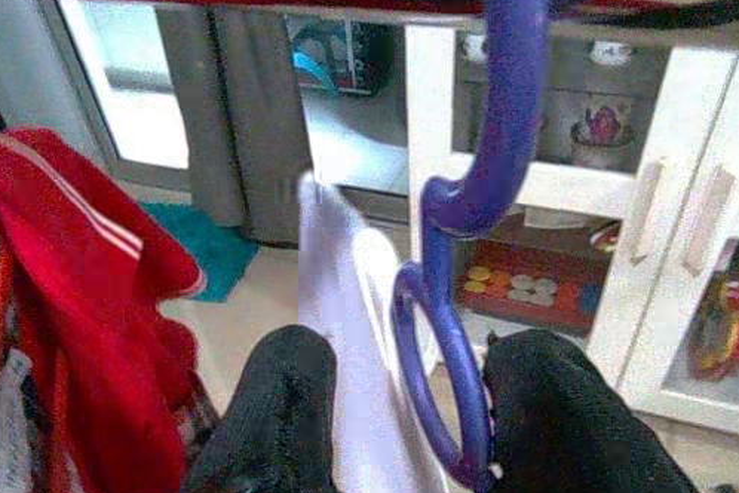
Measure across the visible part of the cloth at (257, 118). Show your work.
Physical span ≈ 24.1 cm
Edges: (185, 133), (302, 110)
Span in pixels = sqrt((302 - 185)^2 + (133 - 110)^2) = 119 px
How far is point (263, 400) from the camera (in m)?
0.075
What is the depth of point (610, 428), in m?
0.068
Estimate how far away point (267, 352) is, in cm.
8.7
